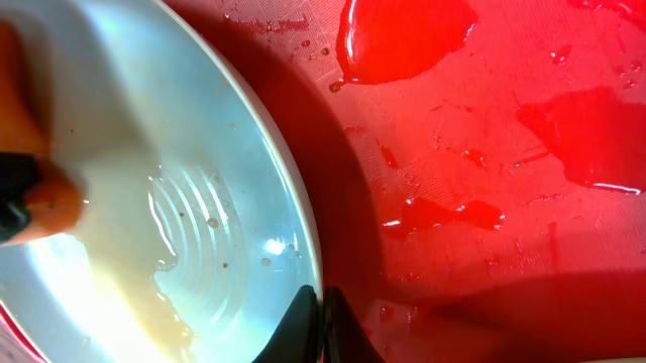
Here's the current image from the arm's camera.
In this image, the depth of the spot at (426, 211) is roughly 8.7 centimetres.
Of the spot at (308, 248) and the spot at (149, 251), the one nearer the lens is the spot at (308, 248).
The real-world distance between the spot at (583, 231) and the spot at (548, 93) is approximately 3.3 centimetres.
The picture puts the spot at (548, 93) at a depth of 6.9 centimetres.
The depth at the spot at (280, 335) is 6.4 centimetres.
